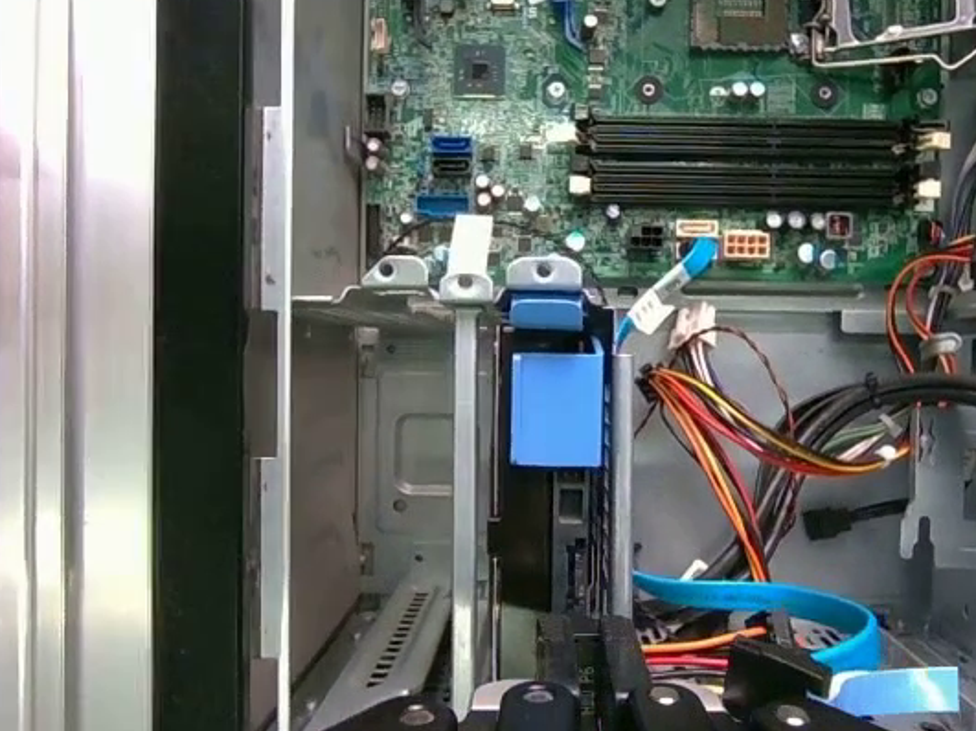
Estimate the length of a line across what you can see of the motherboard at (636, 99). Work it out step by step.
Real size: about 24.0 cm
Edges: (366, 99), (940, 99)
Size in pixels = 940 - 366 = 574 px
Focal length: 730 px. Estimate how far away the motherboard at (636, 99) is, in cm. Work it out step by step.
Depth = focal length * real size / size in pixels = 730 * 24.0 / 574 = 30.5 cm
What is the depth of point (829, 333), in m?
0.317
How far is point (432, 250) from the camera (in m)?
0.305
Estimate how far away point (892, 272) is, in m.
0.306
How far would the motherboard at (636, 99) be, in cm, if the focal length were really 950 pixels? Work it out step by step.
Depth = focal length * real size / size in pixels = 950 * 24.0 / 574 = 39.7 cm
